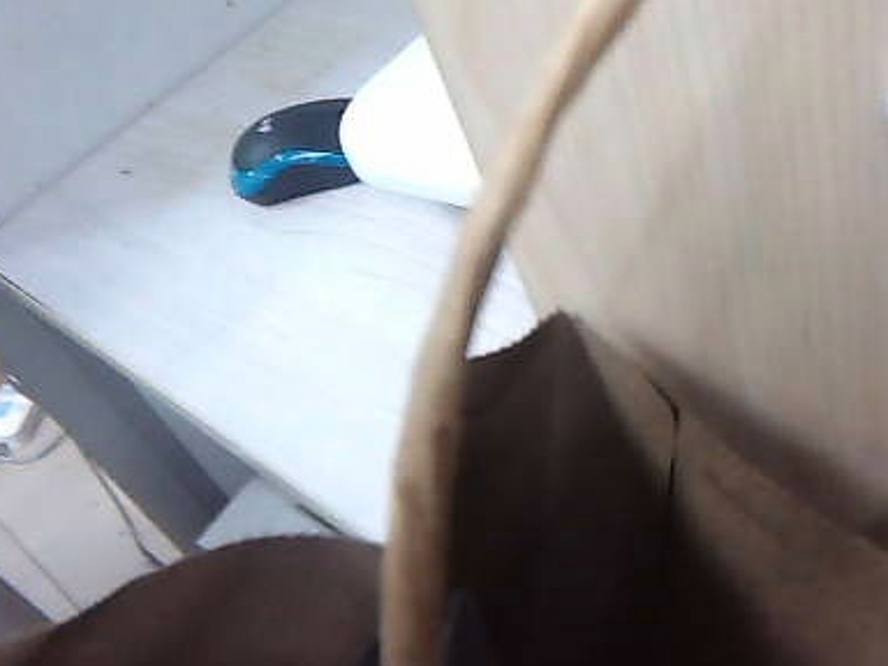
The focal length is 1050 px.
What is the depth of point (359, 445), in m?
0.450
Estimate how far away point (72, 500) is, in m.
1.500
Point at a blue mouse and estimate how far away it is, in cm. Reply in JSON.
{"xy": [287, 153], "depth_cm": 57.2}
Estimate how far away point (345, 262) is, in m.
0.539
